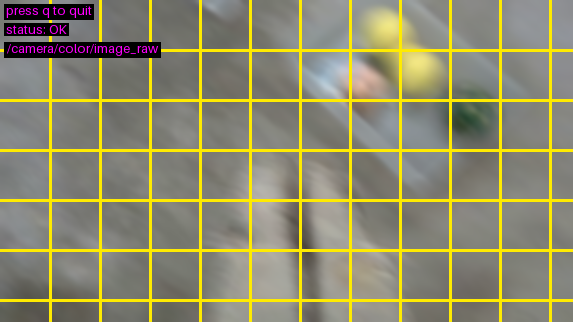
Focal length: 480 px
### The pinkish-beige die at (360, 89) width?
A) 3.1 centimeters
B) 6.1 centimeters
B

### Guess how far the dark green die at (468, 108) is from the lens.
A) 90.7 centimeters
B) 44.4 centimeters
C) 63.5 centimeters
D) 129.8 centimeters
C

